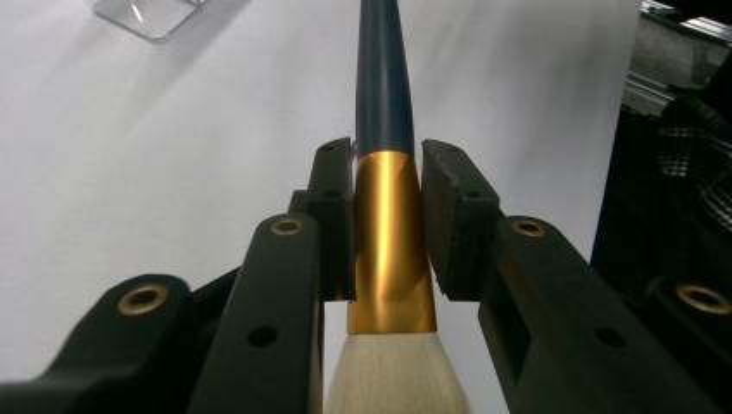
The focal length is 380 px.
Prompt: For this photo, is point 655,204 or point 242,254 closer to the camera? Reply in plain English.
Response: Between point 242,254 and point 655,204, the nearer to the camera turns out to be point 242,254.

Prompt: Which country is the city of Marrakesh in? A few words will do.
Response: Morocco

Prompt: between point 280,242 and point 641,176 which is further from camera
Reply in plain English.
Response: Between point 280,242 and point 641,176, the greater distance from the camera belongs to point 641,176.

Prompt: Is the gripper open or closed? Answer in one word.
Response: Closed

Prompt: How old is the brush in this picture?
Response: I can't tell the brush's age from a photo.

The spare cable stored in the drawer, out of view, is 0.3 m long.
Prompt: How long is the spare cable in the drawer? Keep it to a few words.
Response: 0.3 m

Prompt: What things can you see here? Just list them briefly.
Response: A brush, black gripper jaws, a white surface, a clear plastic item and dark fabric

Prompt: Ranking point 290,259 and the brush at 385,233 by distance from the camera, which comes out farther? Reply in plain English.
Response: Of the pair point 290,259 and the brush at 385,233, the one farther out is the brush at 385,233.

Prompt: Say the depth of point 57,83. Reply in plain English.
Response: The distance between the lens and point 57,83 is 8.9 inches.

